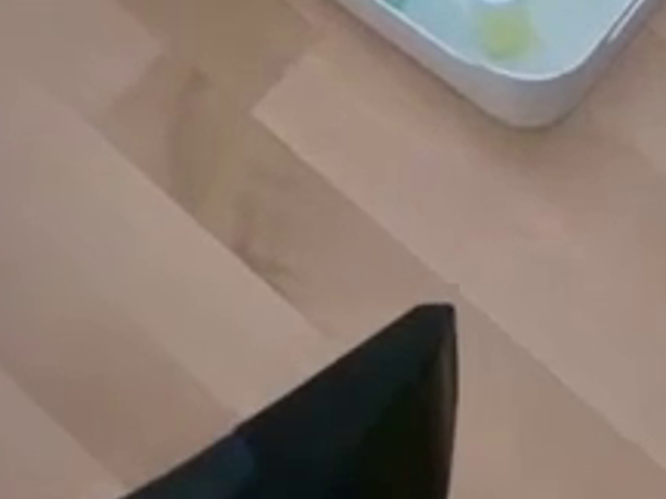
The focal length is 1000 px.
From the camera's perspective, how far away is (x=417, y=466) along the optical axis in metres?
0.10

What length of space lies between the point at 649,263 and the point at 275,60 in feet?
0.60

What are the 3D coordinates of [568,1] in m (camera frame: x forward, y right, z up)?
(0.423, 0.103, 0.109)

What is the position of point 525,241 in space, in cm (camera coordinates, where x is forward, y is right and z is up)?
(40.9, 8.1, 0.3)

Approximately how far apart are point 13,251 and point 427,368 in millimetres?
376

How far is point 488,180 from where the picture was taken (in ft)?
1.37

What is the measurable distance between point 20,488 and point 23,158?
135mm

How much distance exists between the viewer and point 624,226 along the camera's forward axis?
1.324 feet

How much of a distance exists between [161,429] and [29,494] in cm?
5.4

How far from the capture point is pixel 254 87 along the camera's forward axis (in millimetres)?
445

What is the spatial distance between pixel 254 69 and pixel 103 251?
0.323 ft

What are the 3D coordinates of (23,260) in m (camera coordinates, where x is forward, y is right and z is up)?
(0.444, -0.122, -0.003)

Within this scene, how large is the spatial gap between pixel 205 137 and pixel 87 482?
14.5cm

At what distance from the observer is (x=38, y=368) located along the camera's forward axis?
1.420 feet

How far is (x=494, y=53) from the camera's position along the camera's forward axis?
417 millimetres

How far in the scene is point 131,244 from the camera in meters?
0.44

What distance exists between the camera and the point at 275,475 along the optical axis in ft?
0.24

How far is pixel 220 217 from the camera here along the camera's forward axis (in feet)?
1.43
